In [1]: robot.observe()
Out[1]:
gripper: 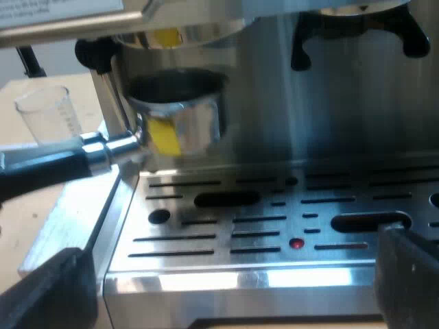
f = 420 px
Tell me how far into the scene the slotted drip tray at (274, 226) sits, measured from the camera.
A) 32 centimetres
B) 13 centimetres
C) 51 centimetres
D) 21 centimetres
A) 32 centimetres
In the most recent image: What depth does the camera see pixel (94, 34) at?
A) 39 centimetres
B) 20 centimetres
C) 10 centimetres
B) 20 centimetres
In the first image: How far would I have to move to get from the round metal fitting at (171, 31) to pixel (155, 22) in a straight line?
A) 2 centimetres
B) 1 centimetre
A) 2 centimetres
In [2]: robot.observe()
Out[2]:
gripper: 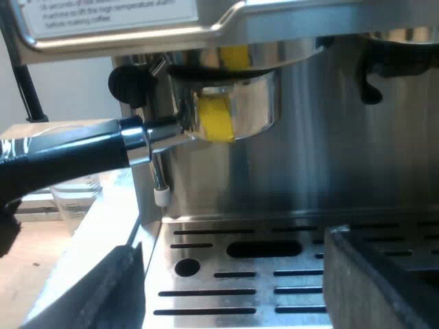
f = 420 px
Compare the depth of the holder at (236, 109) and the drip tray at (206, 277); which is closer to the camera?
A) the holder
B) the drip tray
A) the holder
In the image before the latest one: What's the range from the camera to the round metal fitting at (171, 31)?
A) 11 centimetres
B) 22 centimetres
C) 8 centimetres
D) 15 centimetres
B) 22 centimetres
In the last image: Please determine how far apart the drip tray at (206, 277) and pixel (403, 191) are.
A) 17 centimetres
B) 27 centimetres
A) 17 centimetres
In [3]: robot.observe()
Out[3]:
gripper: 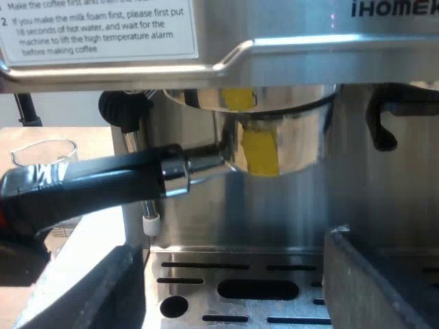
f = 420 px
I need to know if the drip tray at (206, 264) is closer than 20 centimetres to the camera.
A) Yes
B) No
B) No
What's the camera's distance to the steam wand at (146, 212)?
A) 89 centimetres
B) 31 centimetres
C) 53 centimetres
B) 31 centimetres
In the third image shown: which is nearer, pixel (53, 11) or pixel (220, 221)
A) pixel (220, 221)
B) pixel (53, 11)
B) pixel (53, 11)
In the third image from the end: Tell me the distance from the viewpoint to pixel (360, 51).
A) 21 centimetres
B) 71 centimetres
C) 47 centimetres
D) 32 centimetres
D) 32 centimetres
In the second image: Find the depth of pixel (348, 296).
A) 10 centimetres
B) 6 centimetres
A) 10 centimetres
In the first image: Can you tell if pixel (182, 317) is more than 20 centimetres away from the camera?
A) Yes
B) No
A) Yes
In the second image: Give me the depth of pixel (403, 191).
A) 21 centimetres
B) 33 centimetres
B) 33 centimetres
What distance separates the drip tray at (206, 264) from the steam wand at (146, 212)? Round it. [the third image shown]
6 centimetres
